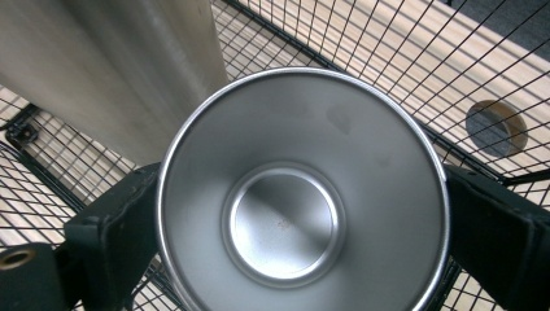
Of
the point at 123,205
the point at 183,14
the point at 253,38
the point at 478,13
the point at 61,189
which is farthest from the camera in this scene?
the point at 478,13

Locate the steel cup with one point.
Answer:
[302, 195]

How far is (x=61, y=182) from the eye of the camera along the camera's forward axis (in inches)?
7.98

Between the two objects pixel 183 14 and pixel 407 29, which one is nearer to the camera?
pixel 183 14

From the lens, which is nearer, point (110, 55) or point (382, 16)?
point (110, 55)

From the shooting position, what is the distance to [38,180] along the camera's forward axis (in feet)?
0.676

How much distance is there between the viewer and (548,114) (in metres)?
0.231

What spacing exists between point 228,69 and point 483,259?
0.686 ft

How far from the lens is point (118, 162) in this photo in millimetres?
205

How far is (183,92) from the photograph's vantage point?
0.116 m

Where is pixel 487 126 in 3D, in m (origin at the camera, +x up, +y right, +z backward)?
(0.023, 0.173, -0.227)

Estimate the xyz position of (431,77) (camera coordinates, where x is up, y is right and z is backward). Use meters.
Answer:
(0.066, 0.133, -0.237)

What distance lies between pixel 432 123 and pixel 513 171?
0.065m

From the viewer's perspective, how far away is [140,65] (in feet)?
0.294

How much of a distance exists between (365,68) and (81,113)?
207 mm

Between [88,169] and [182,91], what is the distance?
0.450 ft

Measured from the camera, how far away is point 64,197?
0.200 m

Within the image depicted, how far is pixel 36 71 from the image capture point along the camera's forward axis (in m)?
0.078
